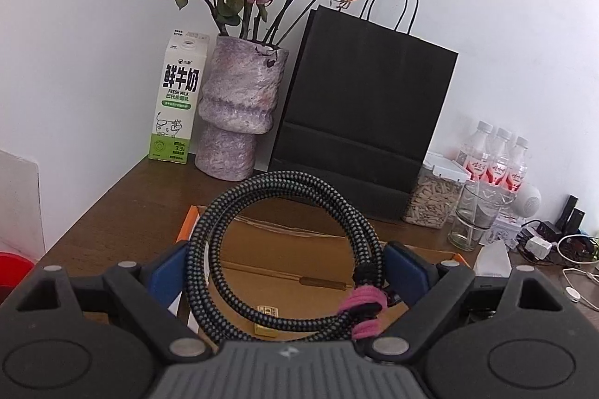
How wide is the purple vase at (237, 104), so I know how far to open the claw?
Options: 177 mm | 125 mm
125 mm
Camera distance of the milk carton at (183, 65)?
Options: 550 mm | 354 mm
550 mm
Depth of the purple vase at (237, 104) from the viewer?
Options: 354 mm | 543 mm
543 mm
